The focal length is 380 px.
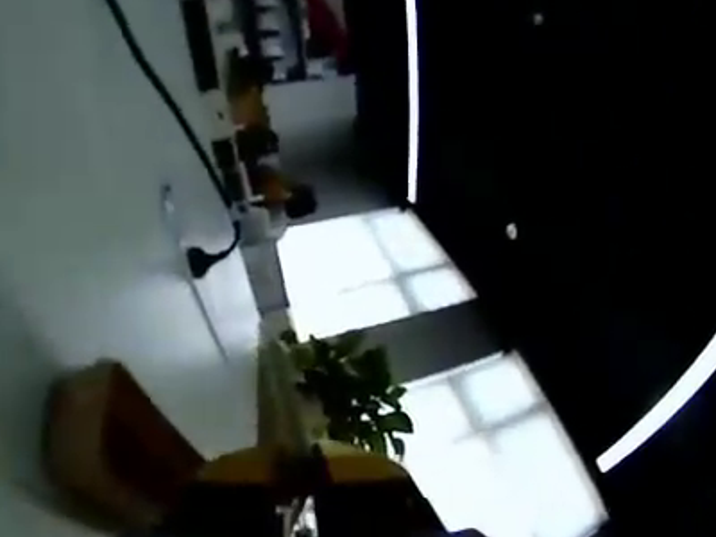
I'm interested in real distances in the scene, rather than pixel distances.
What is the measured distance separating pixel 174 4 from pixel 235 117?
6.751ft

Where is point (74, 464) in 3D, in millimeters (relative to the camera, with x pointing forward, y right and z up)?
(84, -91, -66)

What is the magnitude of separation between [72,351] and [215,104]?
2602 mm

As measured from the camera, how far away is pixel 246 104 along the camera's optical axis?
8.049 feet

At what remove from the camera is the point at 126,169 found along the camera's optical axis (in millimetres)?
243

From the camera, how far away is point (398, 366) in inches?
114.11

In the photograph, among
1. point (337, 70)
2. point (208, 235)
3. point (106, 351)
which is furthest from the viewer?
point (337, 70)

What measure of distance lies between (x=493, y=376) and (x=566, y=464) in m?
0.965

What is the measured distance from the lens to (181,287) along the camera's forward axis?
1.169ft

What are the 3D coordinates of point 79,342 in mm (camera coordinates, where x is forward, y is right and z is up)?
(136, -128, -35)

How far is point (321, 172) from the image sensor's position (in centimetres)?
519.1

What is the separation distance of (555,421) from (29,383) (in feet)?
10.293

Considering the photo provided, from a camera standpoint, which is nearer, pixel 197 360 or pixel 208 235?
pixel 197 360

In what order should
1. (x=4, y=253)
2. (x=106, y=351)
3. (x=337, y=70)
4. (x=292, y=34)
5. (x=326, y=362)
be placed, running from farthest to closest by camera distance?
1. (x=337, y=70)
2. (x=292, y=34)
3. (x=326, y=362)
4. (x=106, y=351)
5. (x=4, y=253)

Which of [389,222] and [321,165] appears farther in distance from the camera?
[321,165]

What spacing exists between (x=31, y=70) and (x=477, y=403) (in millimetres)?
2963

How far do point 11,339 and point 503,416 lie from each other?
2956mm

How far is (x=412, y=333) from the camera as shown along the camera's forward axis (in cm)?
312.0

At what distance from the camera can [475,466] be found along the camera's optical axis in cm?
226.4

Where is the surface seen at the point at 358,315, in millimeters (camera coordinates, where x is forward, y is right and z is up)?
(3346, 11, -424)

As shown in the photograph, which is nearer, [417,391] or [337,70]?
[417,391]

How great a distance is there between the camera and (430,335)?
3.102m

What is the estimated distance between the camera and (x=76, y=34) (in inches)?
6.07
